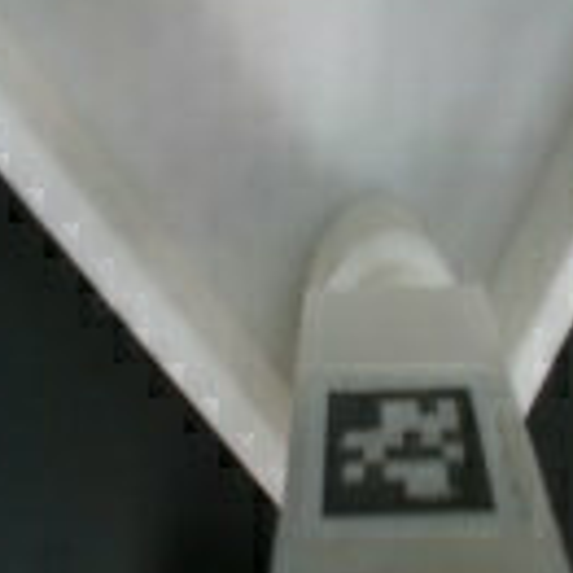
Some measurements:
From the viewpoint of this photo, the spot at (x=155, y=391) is 158mm away.
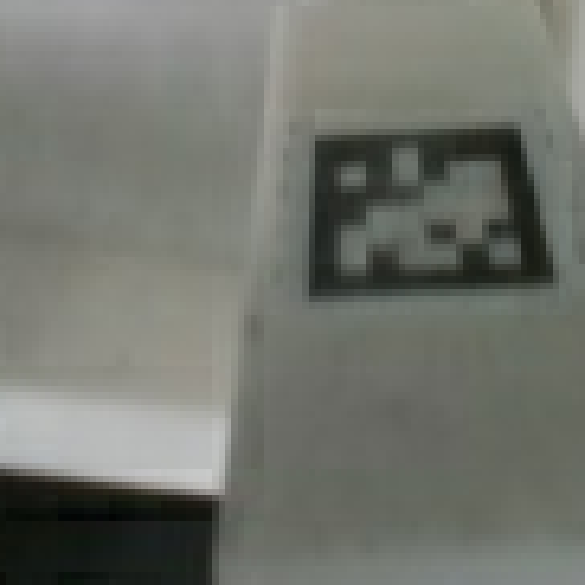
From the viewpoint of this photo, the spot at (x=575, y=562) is 61mm away.
